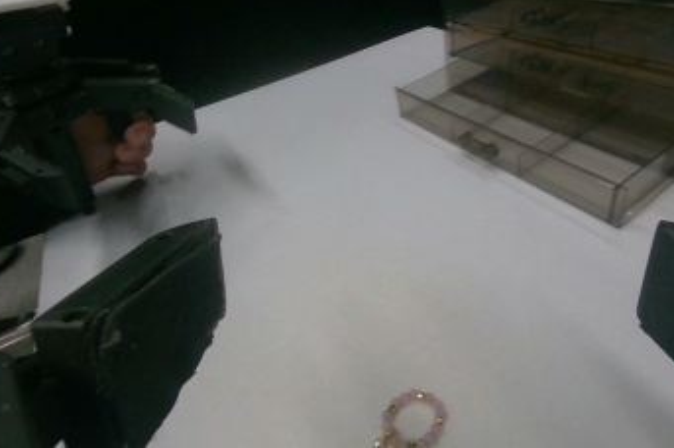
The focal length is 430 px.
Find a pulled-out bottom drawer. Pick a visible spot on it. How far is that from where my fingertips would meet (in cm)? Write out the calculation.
Where the fingertips would meet: at (420, 236), depth ≈ 11.2 cm
Pulled-out bottom drawer: at (596, 152), depth ≈ 31.6 cm
Ahead = object depth − fingertip depth = 31.6 − 11.2 = 20.4 cm
Right of the fingertips ≈ 14.7 cm
Down from the fingertips ≈ -5.1 cm
Straight-line distance = √(ahead² + right² + down²) = √(20.4² + 14.7² + (-5.1)²) = 25.7 cm
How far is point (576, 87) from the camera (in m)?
0.312
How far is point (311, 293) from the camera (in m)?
0.254
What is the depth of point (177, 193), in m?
0.366
